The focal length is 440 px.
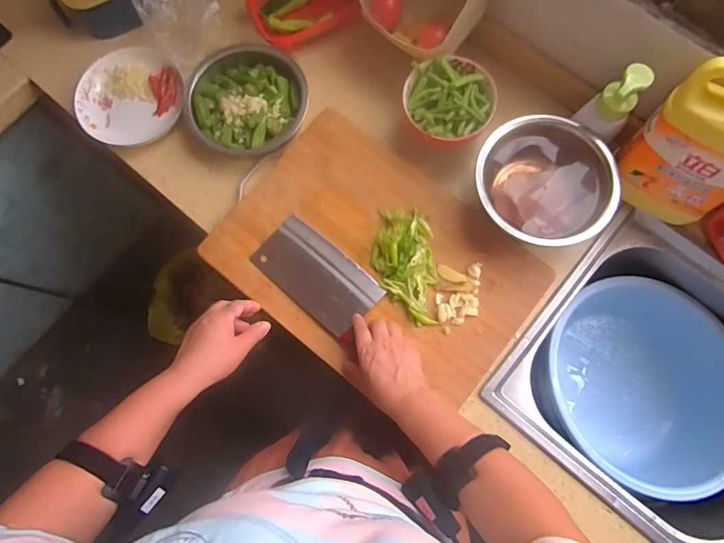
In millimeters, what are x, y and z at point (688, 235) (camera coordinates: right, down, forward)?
(497, -55, 675)

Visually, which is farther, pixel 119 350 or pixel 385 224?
pixel 119 350

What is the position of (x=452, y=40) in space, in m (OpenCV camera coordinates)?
(0.135, -0.342, 0.659)

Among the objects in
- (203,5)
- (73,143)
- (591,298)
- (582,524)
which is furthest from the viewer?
(73,143)

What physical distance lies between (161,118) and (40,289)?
81.3 cm

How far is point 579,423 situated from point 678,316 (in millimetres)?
243

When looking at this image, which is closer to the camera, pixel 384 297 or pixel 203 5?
pixel 384 297

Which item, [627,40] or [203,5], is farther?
[203,5]

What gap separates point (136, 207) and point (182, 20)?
2.504 feet

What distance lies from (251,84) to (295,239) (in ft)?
0.90

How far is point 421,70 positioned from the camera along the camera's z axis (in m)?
0.67

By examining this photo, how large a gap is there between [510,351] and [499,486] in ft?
0.82

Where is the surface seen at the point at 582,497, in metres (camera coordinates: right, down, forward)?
(0.296, 0.304, 0.596)

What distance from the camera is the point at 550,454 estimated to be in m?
0.61

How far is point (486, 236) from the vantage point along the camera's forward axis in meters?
0.67

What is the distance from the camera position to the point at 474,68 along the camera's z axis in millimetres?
673

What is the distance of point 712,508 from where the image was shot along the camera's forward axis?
0.65 metres

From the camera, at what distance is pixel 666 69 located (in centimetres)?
58.1

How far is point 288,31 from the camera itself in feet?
2.48

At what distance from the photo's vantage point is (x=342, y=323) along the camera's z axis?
2.088 feet

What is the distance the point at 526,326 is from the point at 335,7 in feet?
2.06

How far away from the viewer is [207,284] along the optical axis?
123.3 cm

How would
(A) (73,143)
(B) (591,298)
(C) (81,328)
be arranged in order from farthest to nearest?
1. (C) (81,328)
2. (A) (73,143)
3. (B) (591,298)
